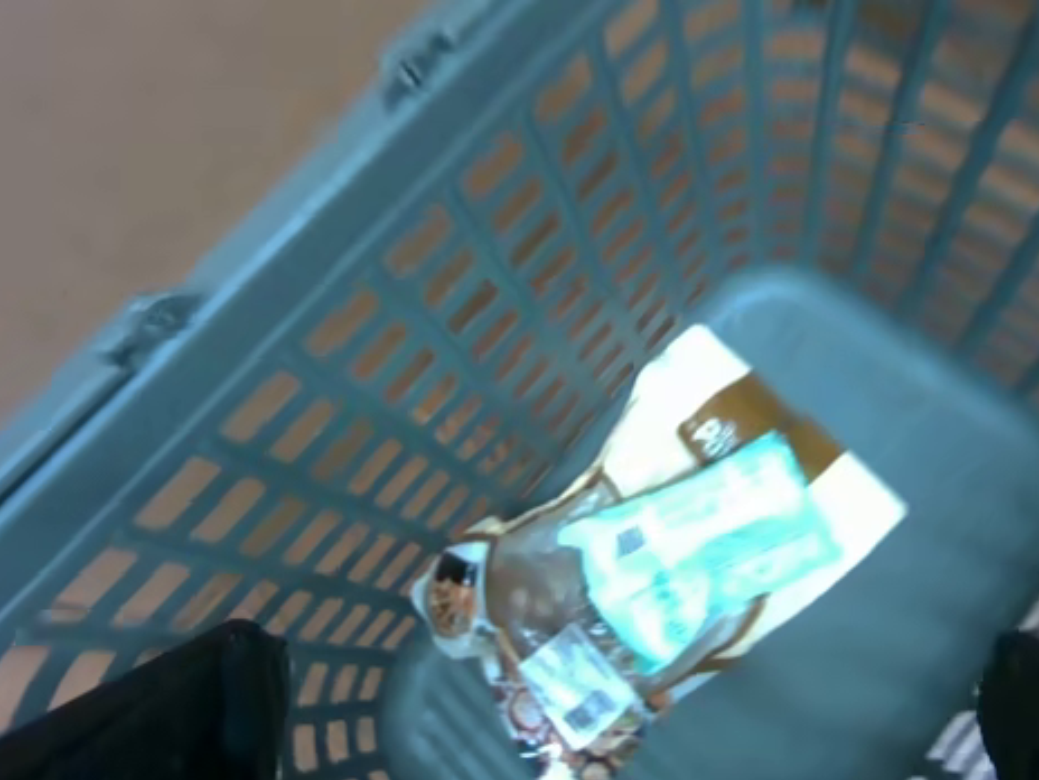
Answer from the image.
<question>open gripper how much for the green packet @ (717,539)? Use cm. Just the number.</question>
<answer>7.0</answer>
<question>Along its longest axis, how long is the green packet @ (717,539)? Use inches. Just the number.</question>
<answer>4.7</answer>
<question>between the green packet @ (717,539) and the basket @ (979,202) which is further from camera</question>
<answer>green packet</answer>
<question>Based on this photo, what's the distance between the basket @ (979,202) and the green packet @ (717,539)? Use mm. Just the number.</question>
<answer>188</answer>
